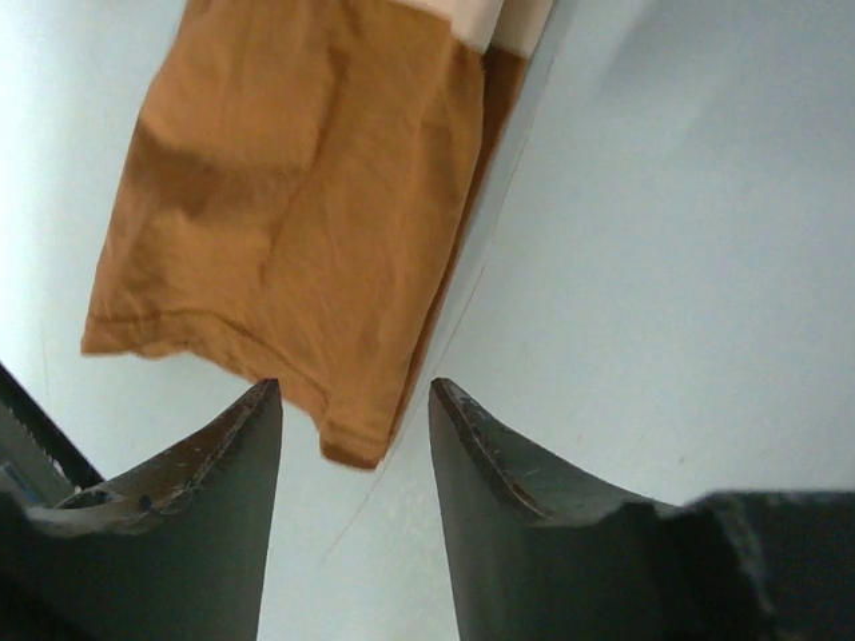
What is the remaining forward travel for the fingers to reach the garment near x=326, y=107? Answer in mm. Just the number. 119
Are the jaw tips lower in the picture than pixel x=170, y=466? no
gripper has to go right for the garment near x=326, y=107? no
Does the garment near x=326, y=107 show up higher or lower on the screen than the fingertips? higher
